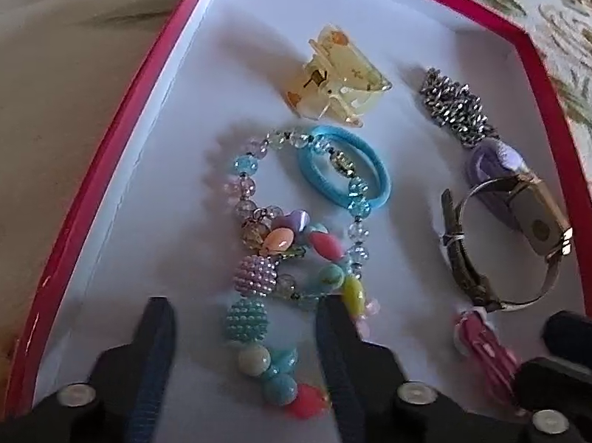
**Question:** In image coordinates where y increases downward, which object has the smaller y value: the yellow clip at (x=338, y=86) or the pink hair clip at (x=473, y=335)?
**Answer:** the yellow clip

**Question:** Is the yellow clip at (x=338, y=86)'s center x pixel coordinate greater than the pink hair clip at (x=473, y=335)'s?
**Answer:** no

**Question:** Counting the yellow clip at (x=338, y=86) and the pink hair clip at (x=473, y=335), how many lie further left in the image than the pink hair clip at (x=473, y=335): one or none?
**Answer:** one

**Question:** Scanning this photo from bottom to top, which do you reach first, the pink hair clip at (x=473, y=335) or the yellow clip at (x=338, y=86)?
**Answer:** the pink hair clip

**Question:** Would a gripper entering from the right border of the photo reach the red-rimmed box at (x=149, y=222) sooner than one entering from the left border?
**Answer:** no

